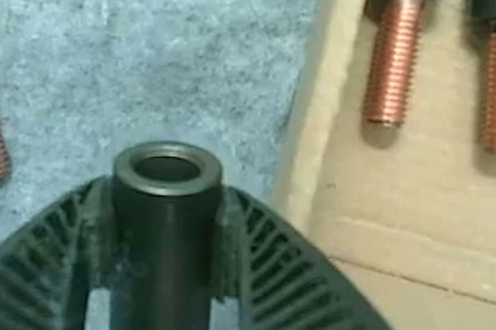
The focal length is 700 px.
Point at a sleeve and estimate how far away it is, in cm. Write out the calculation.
Position in the image: (163, 281)
Edge pixels: (116, 249), (215, 258)
Size in the image = sqrt((215 - 116)**2 + (258 - 249)**2) = 99 px
True size ~ 1.6 cm
Distance = focal length * true size / size in the image = 700 * 1.6 / 99 = 11.3 cm
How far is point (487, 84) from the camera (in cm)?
16.7
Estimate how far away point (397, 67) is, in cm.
15.9
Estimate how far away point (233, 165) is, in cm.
17.1
